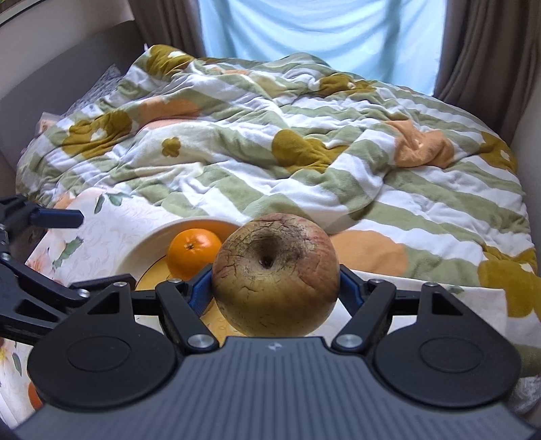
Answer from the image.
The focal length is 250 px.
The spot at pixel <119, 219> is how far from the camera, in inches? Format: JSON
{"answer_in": 12.3}
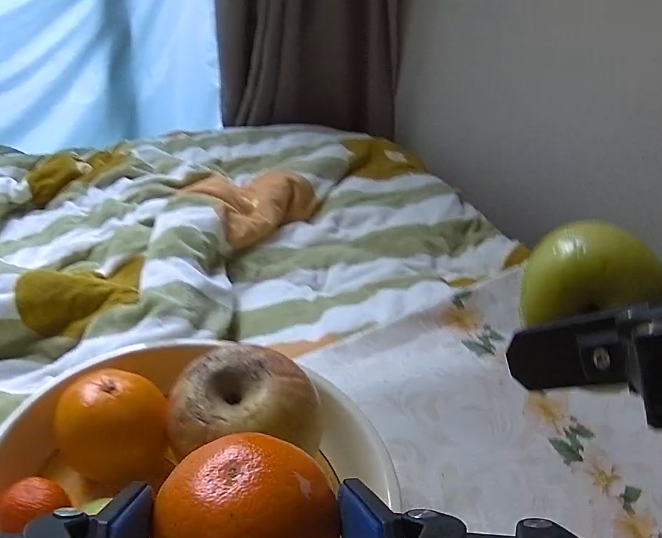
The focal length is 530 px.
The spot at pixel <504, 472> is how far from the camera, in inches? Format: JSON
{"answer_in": 10.6}
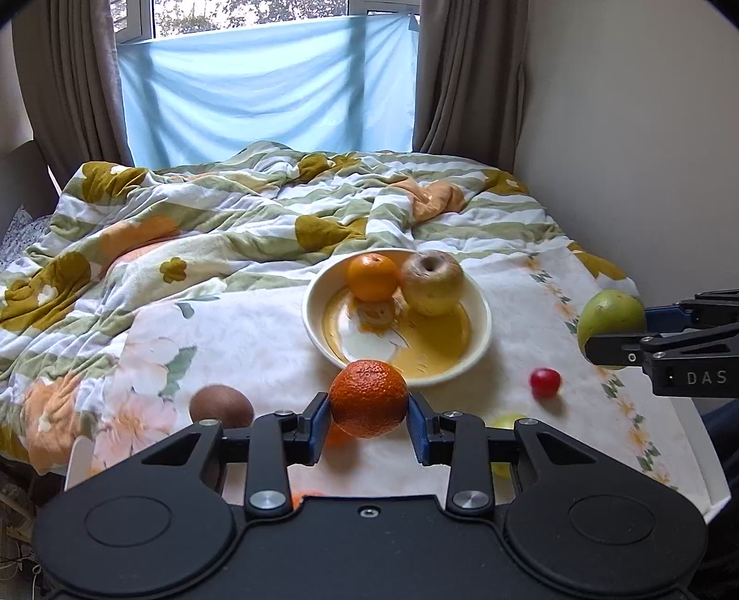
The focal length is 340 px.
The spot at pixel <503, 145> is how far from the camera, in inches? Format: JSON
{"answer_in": 49.9}
